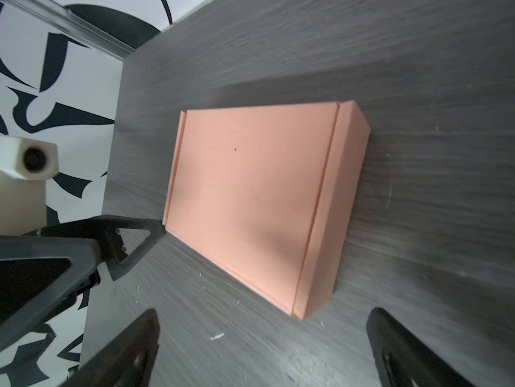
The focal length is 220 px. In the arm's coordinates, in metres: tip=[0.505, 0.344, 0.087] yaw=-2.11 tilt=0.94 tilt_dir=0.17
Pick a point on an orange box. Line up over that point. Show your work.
Orange box: at (267, 165)
Going straight down, the gripper lands at: (293, 306)
Error right in the image ≈ -0.015 m
Error up in the image ≈ 0.074 m
Image right, in the arm's axes = (cos(yaw), sin(yaw)) = (cos(-2.11), sin(-2.11)) = (-0.513, -0.858)
Image up, in the arm's axes = (-sin(yaw), cos(yaw)) = (0.858, -0.513)
Move = error right × image right + error up × image up = -0.015 × (-0.513, -0.858) + 0.074 × (0.858, -0.513) = (0.071, -0.025) m
Target = tip + move = (0.505, 0.344) + (0.071, -0.025) = (0.576, 0.319) m
Distance to move = √(0.071² + (-0.025)²) = 0.075 m
Lined up before the move (within 0.02 m)? 0.075 ≥ 0.02, so no
